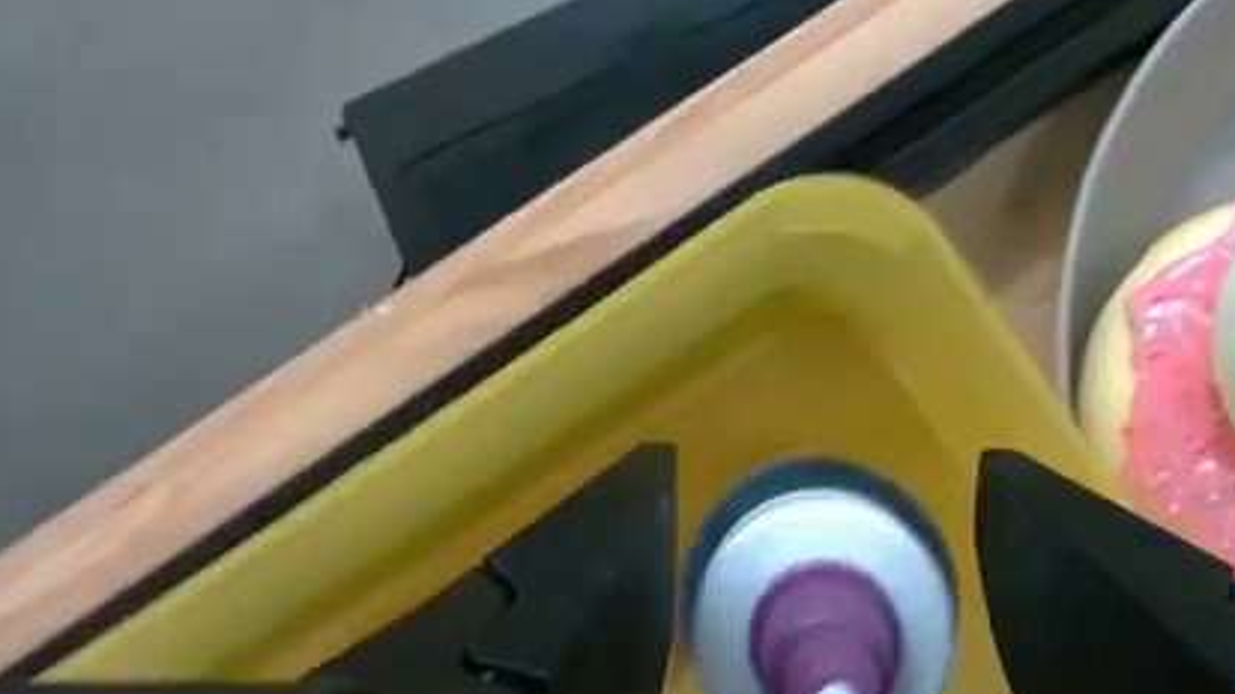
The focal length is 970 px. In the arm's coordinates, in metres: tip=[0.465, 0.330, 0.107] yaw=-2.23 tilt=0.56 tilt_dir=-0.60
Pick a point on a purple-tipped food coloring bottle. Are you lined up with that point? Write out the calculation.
Purple-tipped food coloring bottle: at (820, 614)
Spot straight below the gripper: (847, 497)
Error right in the picture ≈ -0.004 m
Error up in the picture ≈ -0.012 m
Picture right, in the arm's axes = (cos(yaw), sin(yaw)) = (cos(-2.23), sin(-2.23)) = (-0.612, -0.790)
Picture up, in the arm's axes = (-sin(yaw), cos(yaw)) = (0.790, -0.612)
Move = error right × picture right + error up × picture up = -0.004 × (-0.612, -0.790) + (-0.012) × (0.790, -0.612) = (-0.007, 0.011) m
Goal = tip + move = (0.465, 0.330) + (-0.007, 0.011) = (0.458, 0.341) m
Distance to move = √((-0.007)² + 0.011²) = 0.013 m
Lined up (within 0.02 m)? 0.013 < 0.02, so yes
